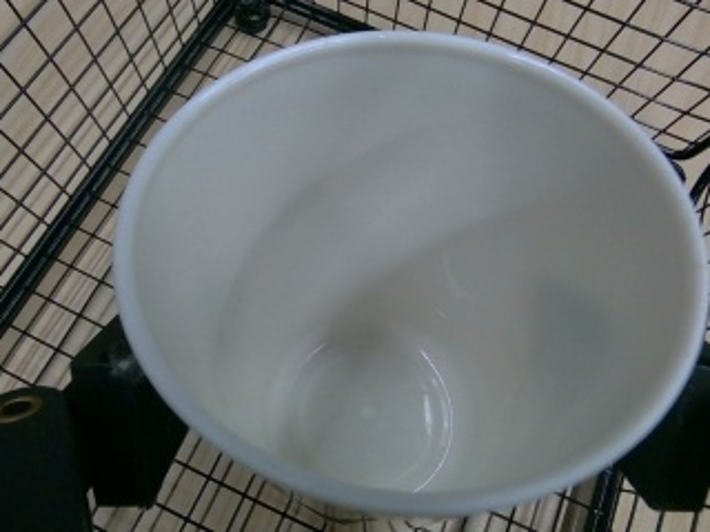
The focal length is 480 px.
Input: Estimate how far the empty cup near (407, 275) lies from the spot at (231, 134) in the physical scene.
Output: 4.9 centimetres.
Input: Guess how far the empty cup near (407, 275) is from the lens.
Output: 10.0 centimetres.
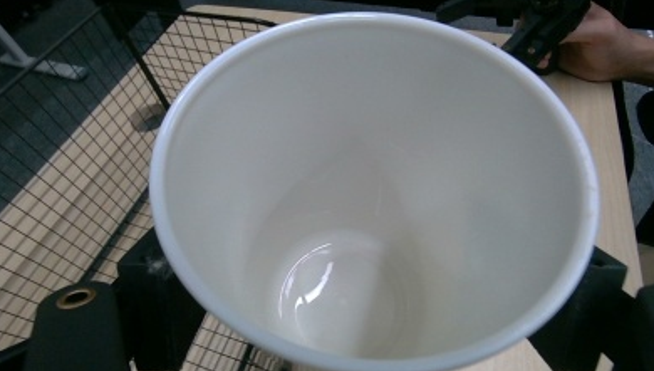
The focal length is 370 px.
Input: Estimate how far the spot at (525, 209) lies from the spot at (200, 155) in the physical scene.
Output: 5.6 centimetres.
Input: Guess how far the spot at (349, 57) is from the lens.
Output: 7.4 centimetres.
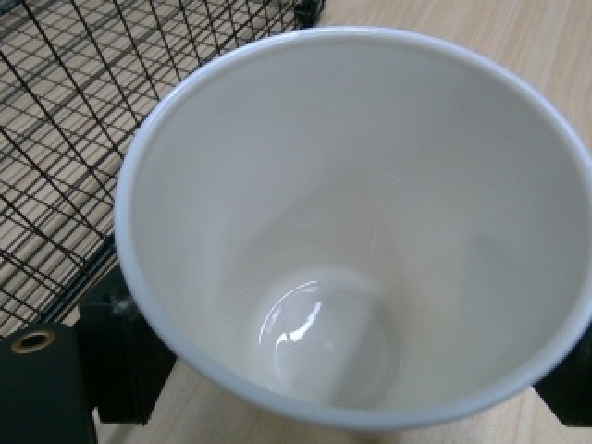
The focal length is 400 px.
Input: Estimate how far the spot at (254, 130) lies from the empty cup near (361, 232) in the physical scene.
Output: 4.5 centimetres.
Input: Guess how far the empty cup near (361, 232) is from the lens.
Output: 10.7 centimetres.
